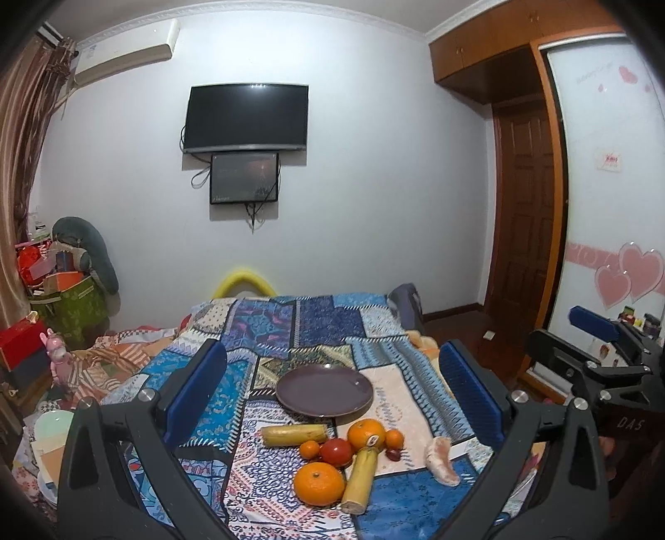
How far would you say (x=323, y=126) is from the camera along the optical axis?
146.0 centimetres

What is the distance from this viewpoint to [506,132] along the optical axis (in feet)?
5.49

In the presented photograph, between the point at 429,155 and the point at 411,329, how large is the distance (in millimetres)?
1300

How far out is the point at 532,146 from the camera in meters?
1.46

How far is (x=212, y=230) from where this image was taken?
1.40 meters

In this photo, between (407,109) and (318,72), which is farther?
(407,109)

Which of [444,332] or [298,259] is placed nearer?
[298,259]

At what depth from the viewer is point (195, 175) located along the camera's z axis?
1291mm

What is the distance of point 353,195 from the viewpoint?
1.63m

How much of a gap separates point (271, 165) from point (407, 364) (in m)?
1.25

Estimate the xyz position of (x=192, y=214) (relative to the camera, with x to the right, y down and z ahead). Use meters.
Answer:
(-0.841, -0.316, 1.340)

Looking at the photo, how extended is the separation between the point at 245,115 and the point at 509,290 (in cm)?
244.7

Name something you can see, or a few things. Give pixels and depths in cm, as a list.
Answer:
- tomato (336, 451): 30.5 cm
- large mandarin (319, 483): 23.5 cm
- purple plate (324, 396): 47.2 cm
- small dark fruit (393, 455): 31.3 cm
- peeled citrus segment (442, 460): 28.6 cm

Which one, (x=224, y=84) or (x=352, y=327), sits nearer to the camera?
(x=352, y=327)

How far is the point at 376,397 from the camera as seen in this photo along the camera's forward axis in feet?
1.54

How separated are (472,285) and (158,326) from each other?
2.65 metres

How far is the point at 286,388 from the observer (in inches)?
18.87

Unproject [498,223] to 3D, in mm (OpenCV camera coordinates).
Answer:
(1518, -410, 1971)
